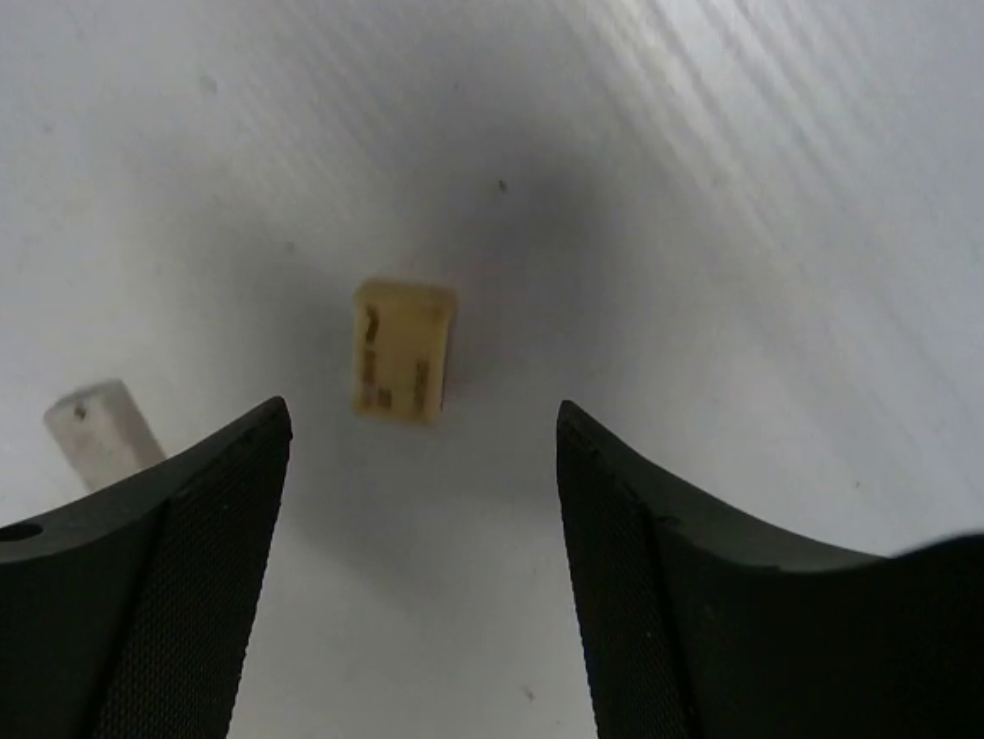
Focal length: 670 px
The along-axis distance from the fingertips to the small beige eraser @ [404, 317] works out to 1.9 cm.
